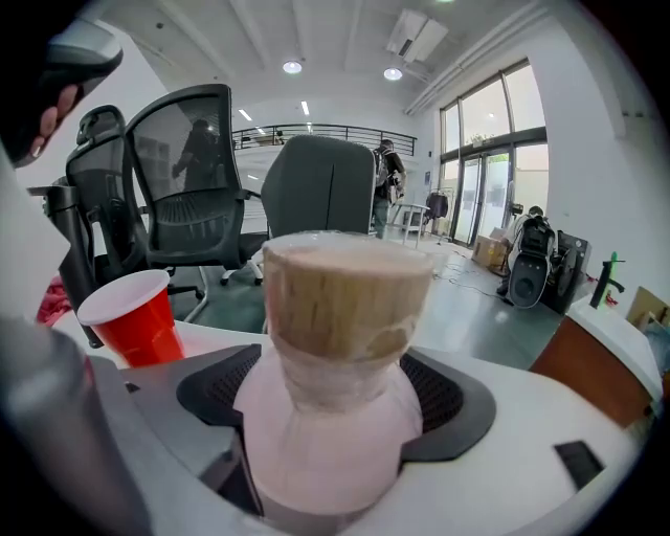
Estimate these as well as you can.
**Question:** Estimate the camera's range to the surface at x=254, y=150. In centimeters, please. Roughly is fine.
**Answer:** 392 cm

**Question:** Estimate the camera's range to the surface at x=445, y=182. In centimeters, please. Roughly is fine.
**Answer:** 348 cm

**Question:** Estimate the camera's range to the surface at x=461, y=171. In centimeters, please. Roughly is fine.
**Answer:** 288 cm

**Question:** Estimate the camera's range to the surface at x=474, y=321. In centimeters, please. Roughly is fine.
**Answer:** 84 cm

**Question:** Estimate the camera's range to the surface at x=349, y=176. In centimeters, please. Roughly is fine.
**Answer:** 48 cm

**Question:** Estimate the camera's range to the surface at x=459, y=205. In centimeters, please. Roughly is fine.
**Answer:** 316 cm

